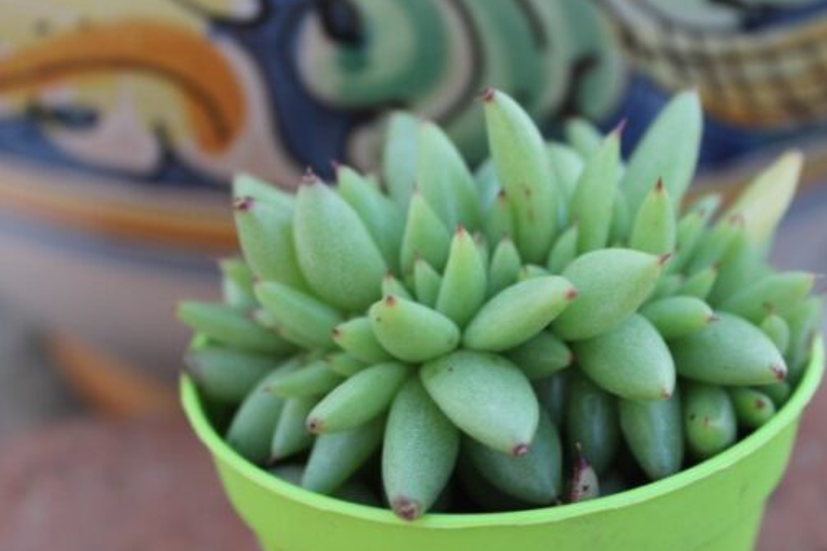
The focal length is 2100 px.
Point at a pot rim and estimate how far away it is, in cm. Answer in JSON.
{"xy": [520, 515], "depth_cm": 26.3}
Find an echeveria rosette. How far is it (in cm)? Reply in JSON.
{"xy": [505, 318], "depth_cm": 26.4}
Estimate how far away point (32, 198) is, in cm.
38.2
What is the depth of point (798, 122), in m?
0.38
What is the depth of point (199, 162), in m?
0.36
